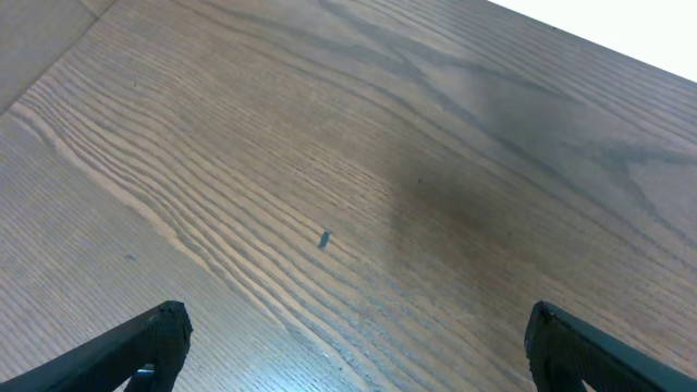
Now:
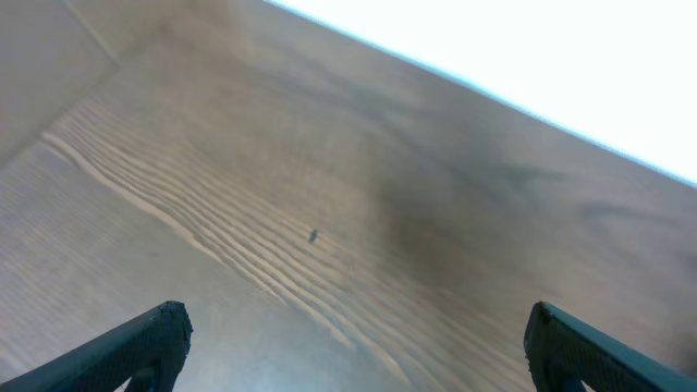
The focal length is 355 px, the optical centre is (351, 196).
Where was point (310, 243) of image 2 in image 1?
[320, 249]
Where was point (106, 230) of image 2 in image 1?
[78, 224]
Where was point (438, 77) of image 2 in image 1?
[501, 19]
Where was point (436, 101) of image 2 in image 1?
[496, 53]
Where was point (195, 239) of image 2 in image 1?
[178, 238]
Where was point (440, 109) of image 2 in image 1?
[502, 64]
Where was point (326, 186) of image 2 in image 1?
[342, 172]
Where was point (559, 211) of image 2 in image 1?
[676, 214]
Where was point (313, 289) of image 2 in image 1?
[320, 311]
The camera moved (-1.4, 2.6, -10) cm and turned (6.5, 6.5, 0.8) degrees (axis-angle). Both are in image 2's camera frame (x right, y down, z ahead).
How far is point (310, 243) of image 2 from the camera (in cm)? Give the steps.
Same point in image 1: (320, 249)
Lens distortion: small
With the camera's turn undone = (320, 249) rotated by (-6.5, -6.5, -0.8) degrees = (279, 293)
Shift in y = 293 - 243 = 50 px
Pixels from centre = 293 - 196 = 97 px
Depth = (focal length × move down - pixels from centre × move ahead) / shift = (355 × 2.6 - 97 × (-10)) / 50 = (923 - (-970)) / 50 = 1893 / 50 = 37.9 cm
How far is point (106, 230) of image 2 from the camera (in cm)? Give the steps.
Same point in image 1: (78, 224)
Lens distortion: small
With the camera's turn undone = (78, 224) rotated by (-6.5, -6.5, -0.8) degrees = (2, 275)
Shift in x = 2 - 106 = -104 px
Pixels from centre = 2 - 351 = -349 px
Depth = (focal length × move right - pixels from centre × move ahead) / shift = (355 × (-1.4) - (-349) × (-10)) / (-104) = (-497 - 3490) / (-104) = -3987 / (-104) = 38.3 cm
